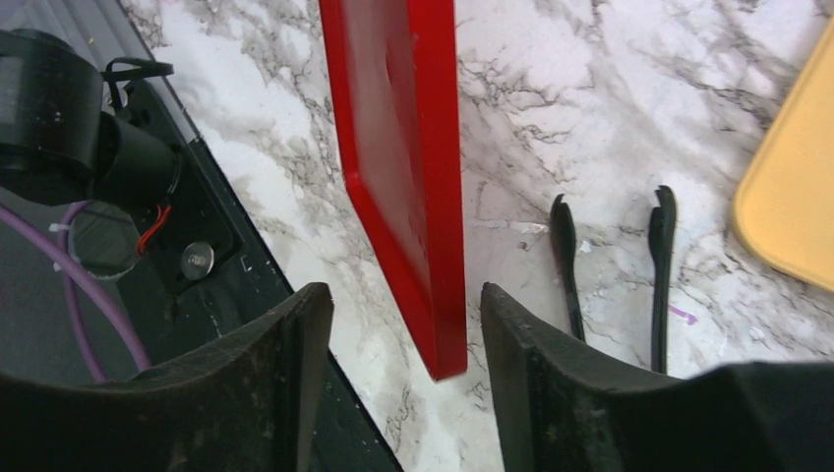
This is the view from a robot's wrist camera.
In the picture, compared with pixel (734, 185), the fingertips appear lower.
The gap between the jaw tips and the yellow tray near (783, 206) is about 9 inches.
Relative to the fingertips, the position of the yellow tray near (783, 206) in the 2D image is higher.
